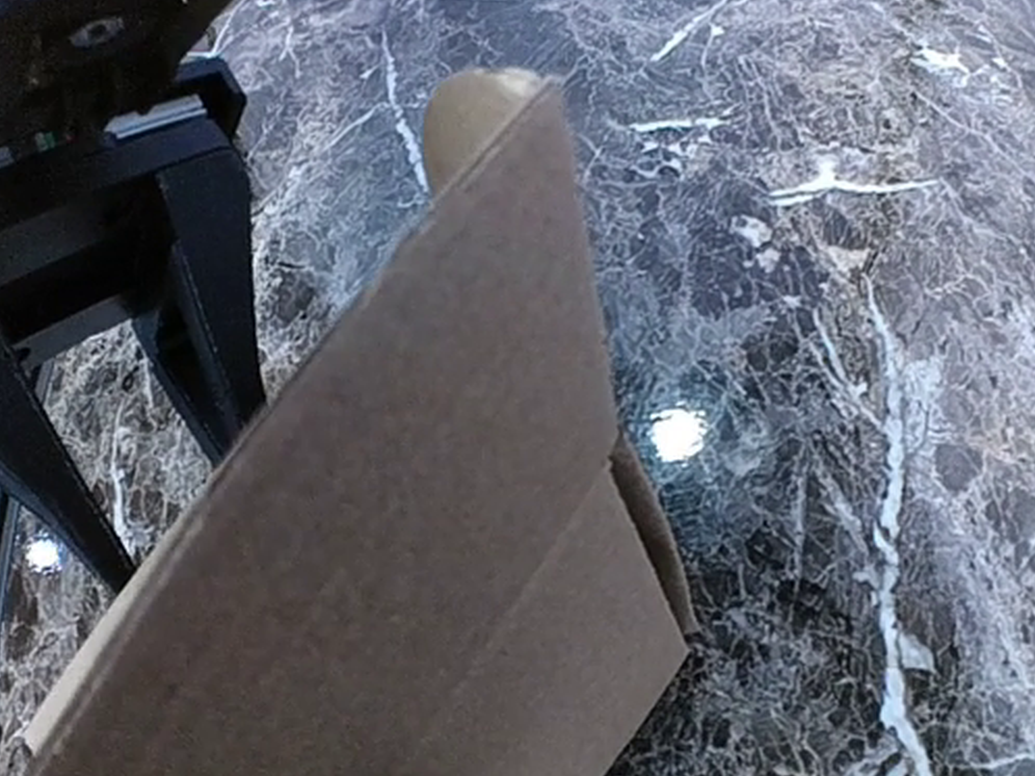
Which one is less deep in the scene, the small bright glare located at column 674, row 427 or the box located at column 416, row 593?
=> the box
